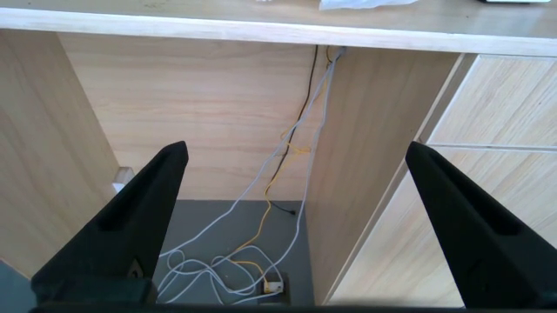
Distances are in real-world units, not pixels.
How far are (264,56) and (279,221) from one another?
67.1 centimetres

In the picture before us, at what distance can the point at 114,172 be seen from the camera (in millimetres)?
1058

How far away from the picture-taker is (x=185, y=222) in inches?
46.97

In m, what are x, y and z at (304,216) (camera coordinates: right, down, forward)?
(0.101, 0.223, 1.228)

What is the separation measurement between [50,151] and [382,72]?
31.95 inches

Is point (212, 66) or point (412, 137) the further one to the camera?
point (212, 66)

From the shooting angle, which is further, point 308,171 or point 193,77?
point 308,171

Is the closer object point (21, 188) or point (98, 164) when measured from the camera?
point (21, 188)

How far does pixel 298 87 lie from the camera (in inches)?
34.57

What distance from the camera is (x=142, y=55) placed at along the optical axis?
79.9 centimetres

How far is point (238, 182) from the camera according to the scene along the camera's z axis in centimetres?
119.2

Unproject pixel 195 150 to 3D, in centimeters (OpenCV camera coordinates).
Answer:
(-30.7, -4.6, 106.4)

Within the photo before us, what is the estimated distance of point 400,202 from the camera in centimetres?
47.9

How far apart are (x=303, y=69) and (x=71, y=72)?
0.650m

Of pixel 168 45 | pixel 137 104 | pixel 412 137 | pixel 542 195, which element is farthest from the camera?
pixel 137 104

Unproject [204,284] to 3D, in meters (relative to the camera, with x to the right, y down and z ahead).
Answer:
(-0.270, 0.434, 1.056)

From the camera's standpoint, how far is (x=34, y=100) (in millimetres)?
696

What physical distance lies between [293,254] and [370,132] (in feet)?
2.310

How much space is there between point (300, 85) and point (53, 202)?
2.421ft

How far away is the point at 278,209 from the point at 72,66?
2.810 ft

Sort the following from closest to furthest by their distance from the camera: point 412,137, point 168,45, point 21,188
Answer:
1. point 412,137
2. point 21,188
3. point 168,45

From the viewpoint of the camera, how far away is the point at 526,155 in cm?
40.1

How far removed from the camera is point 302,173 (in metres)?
1.152
